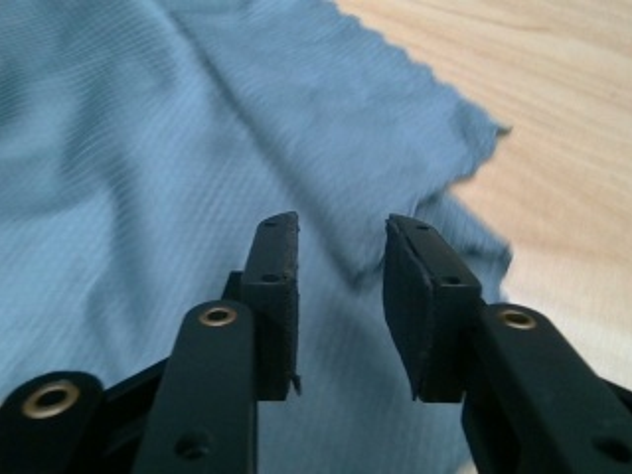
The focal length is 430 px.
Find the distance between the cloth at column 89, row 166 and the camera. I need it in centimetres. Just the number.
14.1
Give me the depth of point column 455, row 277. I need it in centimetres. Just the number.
7.3
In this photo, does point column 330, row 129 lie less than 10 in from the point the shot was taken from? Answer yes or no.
Yes.
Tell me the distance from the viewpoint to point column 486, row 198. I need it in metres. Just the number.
0.145
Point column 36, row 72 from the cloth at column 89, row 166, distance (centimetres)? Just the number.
6.6
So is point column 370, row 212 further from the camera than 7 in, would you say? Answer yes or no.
No.
